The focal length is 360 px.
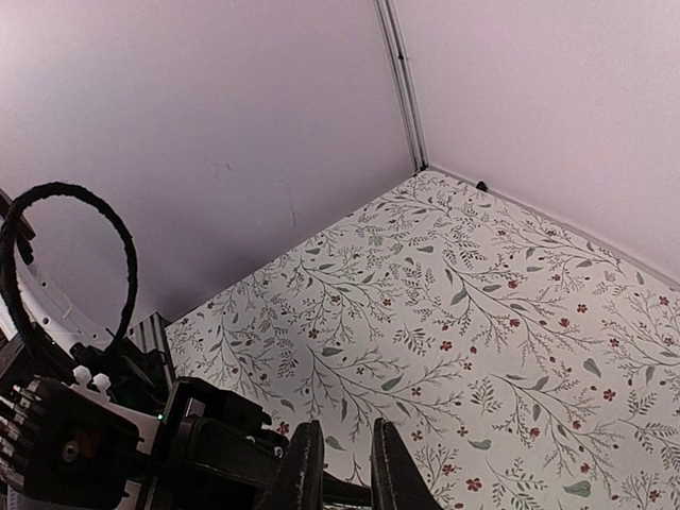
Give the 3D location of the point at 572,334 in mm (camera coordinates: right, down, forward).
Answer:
(316, 111, 419)

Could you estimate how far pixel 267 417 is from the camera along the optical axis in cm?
17.9

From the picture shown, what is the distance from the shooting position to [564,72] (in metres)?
0.44

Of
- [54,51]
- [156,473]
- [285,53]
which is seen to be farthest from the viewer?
[285,53]

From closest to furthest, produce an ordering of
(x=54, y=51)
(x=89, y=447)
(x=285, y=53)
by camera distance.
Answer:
1. (x=89, y=447)
2. (x=54, y=51)
3. (x=285, y=53)

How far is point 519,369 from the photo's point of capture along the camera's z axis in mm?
413

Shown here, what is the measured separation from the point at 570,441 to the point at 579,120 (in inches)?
18.24

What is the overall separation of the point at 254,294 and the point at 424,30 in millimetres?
631

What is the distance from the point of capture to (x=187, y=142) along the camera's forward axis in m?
0.61

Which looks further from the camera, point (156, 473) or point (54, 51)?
point (54, 51)

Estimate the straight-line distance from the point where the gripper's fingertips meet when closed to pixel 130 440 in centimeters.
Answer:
7.4

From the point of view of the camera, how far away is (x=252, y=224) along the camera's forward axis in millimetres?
753

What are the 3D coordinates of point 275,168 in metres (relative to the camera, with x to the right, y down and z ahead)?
(-0.136, -0.175, 0.727)

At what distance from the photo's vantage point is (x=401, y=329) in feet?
1.71

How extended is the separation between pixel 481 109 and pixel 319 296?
47.4cm

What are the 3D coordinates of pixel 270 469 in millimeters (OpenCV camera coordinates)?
(-26, 79, 115)

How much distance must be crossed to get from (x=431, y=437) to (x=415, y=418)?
0.110ft

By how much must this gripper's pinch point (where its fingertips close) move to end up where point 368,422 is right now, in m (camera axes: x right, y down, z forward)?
(0.032, 0.160, 0.329)

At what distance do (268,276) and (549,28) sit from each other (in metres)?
0.67

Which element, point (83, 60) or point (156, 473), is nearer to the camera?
point (156, 473)

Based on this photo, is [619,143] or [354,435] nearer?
[354,435]

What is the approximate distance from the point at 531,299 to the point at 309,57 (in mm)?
601

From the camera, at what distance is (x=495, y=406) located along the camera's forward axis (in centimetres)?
38.6

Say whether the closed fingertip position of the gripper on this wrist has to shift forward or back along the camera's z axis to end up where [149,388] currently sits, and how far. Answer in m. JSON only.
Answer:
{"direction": "forward", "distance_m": 0.141}

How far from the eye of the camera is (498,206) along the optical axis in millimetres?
669

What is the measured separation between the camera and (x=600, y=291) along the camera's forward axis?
17.67 inches

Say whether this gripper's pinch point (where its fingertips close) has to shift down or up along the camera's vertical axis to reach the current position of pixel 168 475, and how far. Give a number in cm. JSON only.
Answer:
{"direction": "down", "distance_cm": 3.8}
